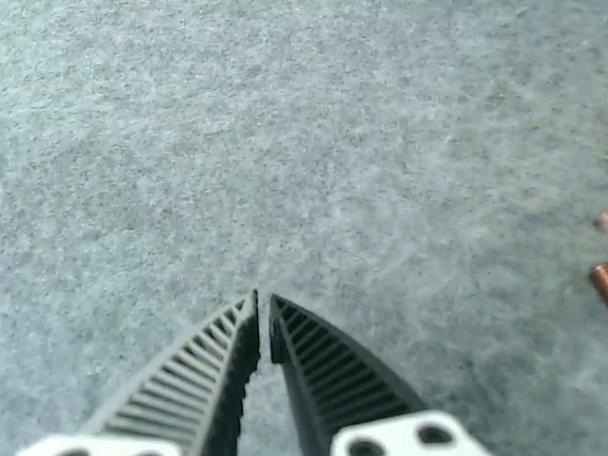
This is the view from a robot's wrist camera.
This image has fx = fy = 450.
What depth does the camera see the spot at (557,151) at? About 17.2 centimeters.
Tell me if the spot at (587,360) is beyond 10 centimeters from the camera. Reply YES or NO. YES.
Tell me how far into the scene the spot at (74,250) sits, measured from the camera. About 18.4 centimeters.
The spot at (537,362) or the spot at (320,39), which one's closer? The spot at (537,362).
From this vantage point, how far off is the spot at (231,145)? About 19.3 centimeters.
